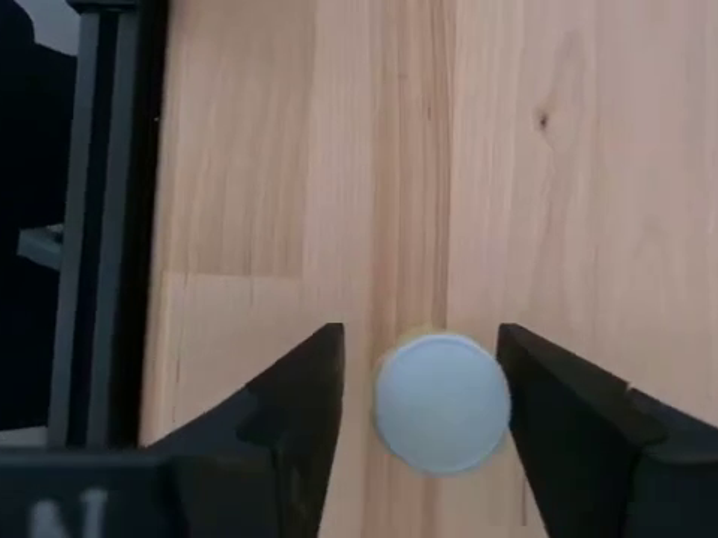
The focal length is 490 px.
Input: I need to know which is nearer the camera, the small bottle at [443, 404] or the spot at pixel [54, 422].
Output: the small bottle at [443, 404]
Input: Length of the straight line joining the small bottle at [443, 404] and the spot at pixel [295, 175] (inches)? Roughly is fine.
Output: ~4 in
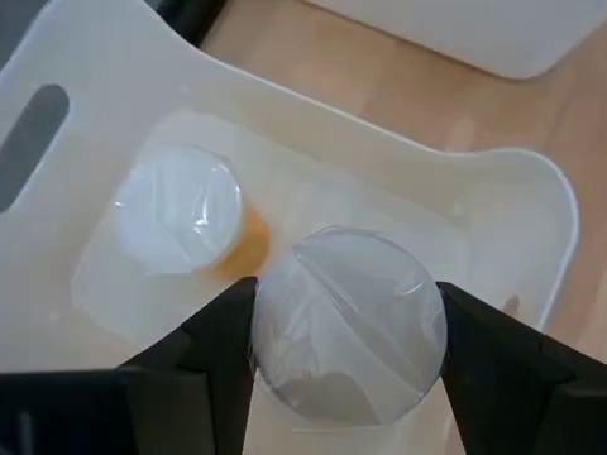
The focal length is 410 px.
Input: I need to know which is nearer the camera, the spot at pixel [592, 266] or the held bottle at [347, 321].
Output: the held bottle at [347, 321]
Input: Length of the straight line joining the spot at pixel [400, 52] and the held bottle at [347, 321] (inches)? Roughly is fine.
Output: ~7 in
